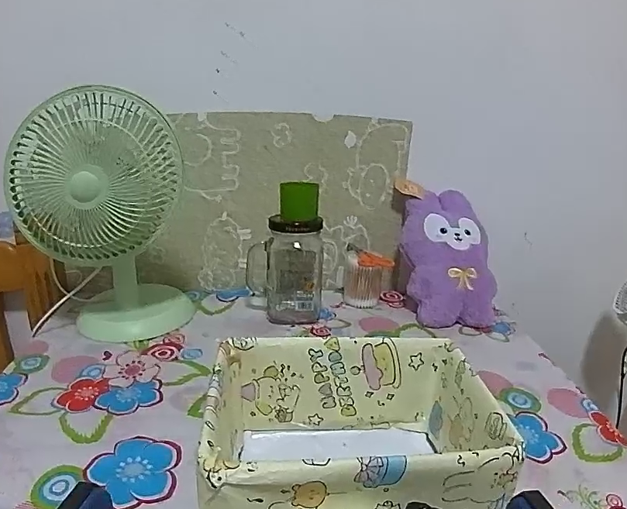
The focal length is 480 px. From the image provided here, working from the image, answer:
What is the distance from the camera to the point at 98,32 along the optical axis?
628 mm

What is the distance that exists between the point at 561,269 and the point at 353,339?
0.611 m

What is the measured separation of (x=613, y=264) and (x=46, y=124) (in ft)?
3.162

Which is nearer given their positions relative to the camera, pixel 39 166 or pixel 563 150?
pixel 39 166

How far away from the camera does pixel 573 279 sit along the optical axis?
32.13 inches

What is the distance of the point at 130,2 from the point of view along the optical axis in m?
0.621

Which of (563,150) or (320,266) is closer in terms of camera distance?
(320,266)

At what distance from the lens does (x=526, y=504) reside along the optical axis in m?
0.088

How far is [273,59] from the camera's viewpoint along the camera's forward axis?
2.212ft

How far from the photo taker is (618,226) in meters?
0.797

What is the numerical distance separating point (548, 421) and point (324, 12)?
0.625 metres

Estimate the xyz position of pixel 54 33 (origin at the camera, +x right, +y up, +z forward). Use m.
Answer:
(-0.394, 0.370, 0.617)

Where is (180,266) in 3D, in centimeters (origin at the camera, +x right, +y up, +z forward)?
(-21.1, -1.6, 74.4)

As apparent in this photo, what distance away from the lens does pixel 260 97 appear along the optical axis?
0.689m

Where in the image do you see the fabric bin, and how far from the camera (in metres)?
[354,431], 0.389 metres

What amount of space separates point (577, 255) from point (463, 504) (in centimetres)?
70.3

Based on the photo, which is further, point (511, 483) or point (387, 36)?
point (387, 36)

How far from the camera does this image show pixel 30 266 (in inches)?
26.26
